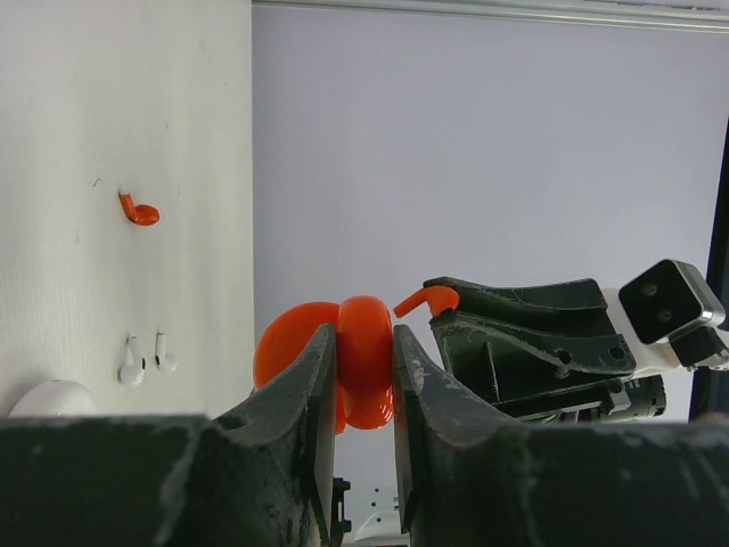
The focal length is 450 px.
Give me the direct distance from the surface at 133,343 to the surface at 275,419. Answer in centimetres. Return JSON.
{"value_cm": 25.9}
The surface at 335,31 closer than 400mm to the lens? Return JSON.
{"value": false}
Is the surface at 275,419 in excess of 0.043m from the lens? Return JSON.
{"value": true}
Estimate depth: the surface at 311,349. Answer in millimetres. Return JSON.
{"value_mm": 116}
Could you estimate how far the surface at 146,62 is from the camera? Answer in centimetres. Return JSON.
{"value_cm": 31.3}
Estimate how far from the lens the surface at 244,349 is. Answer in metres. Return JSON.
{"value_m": 0.691}
